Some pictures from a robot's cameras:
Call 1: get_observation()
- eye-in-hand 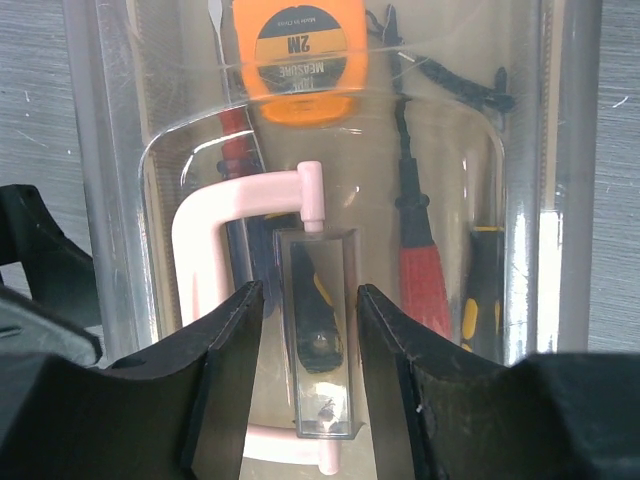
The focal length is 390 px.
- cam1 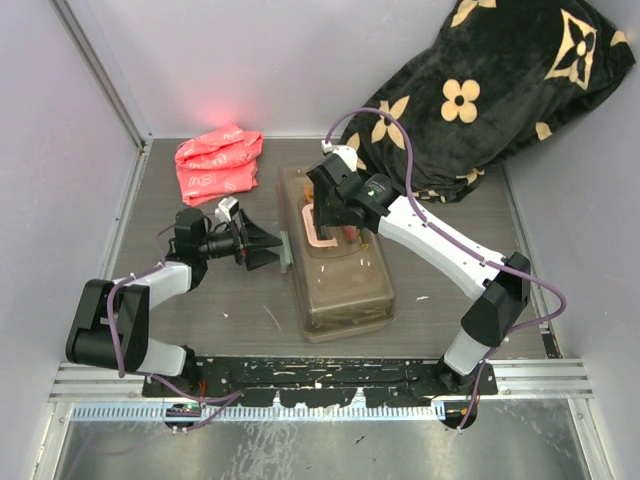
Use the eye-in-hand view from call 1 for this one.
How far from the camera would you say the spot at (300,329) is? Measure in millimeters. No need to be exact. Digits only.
146
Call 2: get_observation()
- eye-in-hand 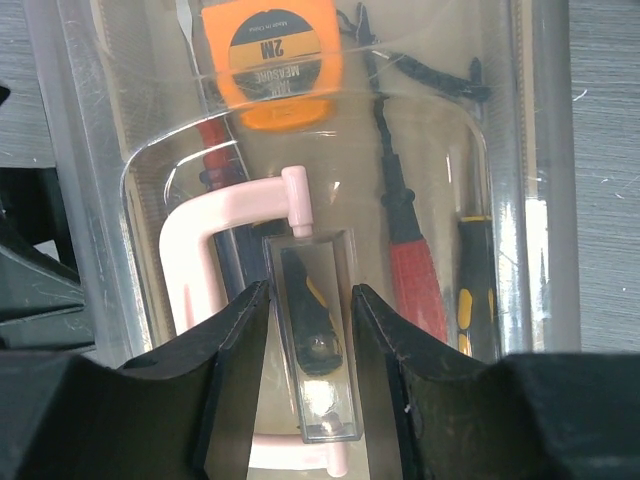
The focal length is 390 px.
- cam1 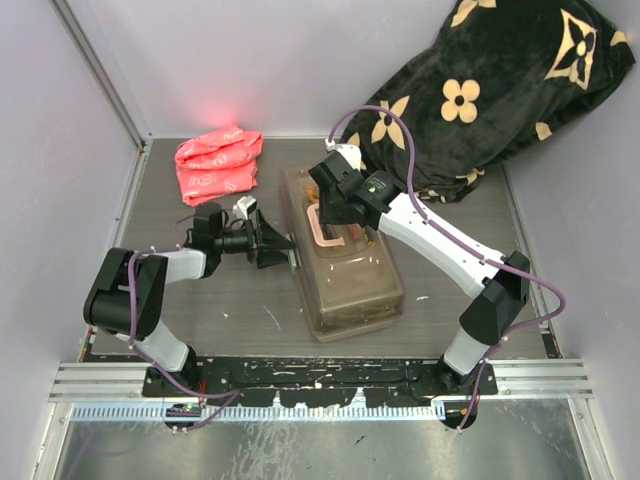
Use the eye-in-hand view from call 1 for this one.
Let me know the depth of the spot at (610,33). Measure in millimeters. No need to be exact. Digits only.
301
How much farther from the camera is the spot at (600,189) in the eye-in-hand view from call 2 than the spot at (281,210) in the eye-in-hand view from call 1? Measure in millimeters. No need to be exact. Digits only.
185
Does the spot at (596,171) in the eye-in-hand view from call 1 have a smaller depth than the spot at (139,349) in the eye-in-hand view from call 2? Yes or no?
No.
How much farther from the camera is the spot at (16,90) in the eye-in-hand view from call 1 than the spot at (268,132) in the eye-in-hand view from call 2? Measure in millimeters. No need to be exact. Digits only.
195
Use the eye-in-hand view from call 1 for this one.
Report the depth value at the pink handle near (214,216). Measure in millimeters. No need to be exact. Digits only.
145
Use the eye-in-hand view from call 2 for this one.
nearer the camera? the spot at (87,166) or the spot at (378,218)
spot at (87,166)
